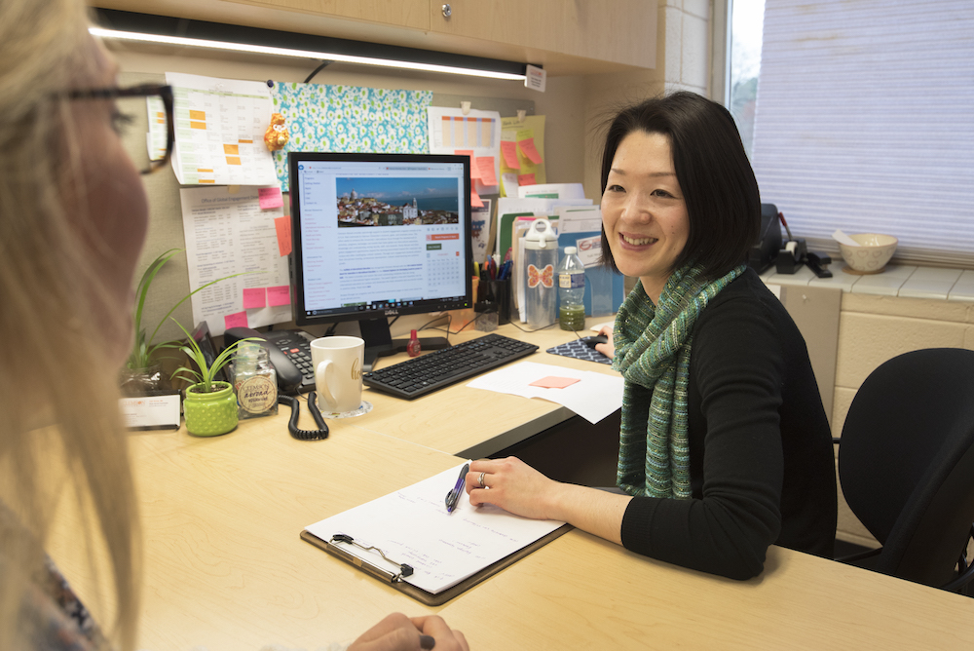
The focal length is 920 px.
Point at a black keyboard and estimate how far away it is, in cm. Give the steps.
Position in the image: (446, 366)
Edge pixels: (368, 386), (534, 345)
Size in pixels = √((534 - 368)² + (386 - 345)²) = 171 px
Physical size ≈ 35.6 cm
Depth = focal length × physical size / size in pixels = 920 × 35.6 / 171 = 191.5 cm
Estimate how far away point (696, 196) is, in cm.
150.1
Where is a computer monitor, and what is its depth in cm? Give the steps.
Position in the image: (379, 240)
Edge pixels: (371, 154), (389, 353)
Size in pixels = √((389 - 371)² + (353 - 154)²) = 200 px
Physical size ≈ 44.0 cm
Depth = focal length × physical size / size in pixels = 920 × 44.0 / 200 = 202.4 cm
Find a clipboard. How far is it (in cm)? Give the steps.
Position in the image: (420, 592)
Edge pixels: (305, 541), (574, 527)
Size in pixels = √((574 - 305)² + (541 - 527)²) = 269 px
Physical size ≈ 34.6 cm
Depth = focal length × physical size / size in pixels = 920 × 34.6 / 269 = 118.3 cm
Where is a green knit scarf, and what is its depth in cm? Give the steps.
Position in the image: (659, 382)
Edge pixels: (646, 493), (673, 273)
Size in pixels = √((673 - 646)² + (493 - 273)²) = 222 px
Physical size ≈ 36.6 cm
Depth = focal length × physical size / size in pixels = 920 × 36.6 / 222 = 151.7 cm
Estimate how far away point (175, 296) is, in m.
1.862
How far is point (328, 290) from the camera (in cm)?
197.9
